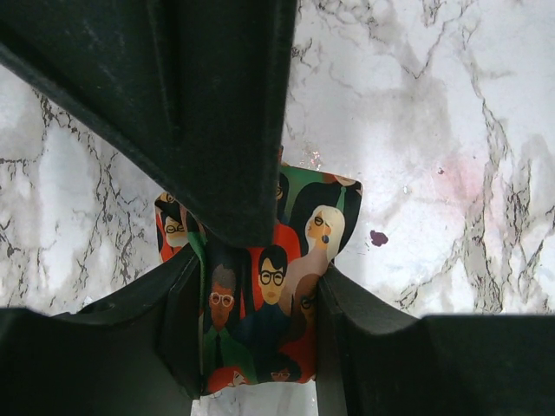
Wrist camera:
What's the camera depth reading for point (512, 146)? -> 18.4 centimeters
Seen from the camera, which is farther off, point (116, 183) or point (186, 244)? -> point (116, 183)
Is the gap between the camera and point (453, 226) smaller than 9 centimeters? -> no
From point (453, 226), how far is point (116, 183)? -> 16.9 centimeters
What's the range from the camera to point (330, 81)? -> 17.6 centimeters
